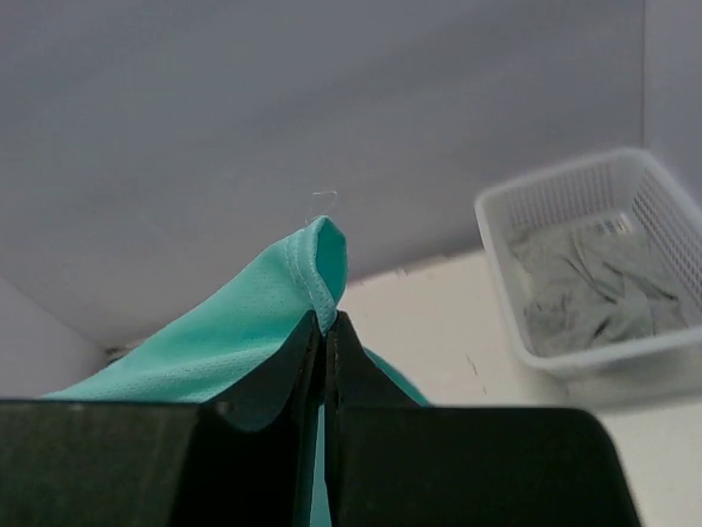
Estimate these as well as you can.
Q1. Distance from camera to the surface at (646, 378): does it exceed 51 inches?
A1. no

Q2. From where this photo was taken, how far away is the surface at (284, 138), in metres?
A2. About 0.722 metres from the camera.

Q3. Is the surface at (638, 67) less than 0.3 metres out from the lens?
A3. no

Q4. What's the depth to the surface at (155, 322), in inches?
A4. Roughly 41.2 inches.

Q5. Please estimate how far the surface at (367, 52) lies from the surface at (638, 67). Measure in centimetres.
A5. I get 37.3 centimetres.

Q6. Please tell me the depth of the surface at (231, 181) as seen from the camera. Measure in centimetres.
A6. The depth is 77.8 centimetres.

